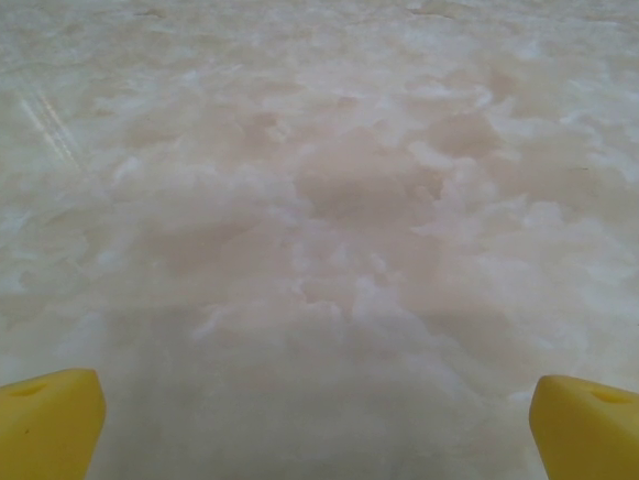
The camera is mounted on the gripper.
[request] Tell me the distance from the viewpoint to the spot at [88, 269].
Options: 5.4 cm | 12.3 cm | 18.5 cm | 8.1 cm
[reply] 18.5 cm
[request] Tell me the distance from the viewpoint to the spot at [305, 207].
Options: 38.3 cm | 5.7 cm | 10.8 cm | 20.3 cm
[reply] 20.3 cm
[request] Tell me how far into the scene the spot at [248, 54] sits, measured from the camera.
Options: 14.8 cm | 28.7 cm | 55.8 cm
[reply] 28.7 cm
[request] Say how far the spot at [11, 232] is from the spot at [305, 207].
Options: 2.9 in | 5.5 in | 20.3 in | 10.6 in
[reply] 5.5 in
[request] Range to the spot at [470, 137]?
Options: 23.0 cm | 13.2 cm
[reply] 23.0 cm
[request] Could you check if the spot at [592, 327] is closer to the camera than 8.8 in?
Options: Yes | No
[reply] Yes
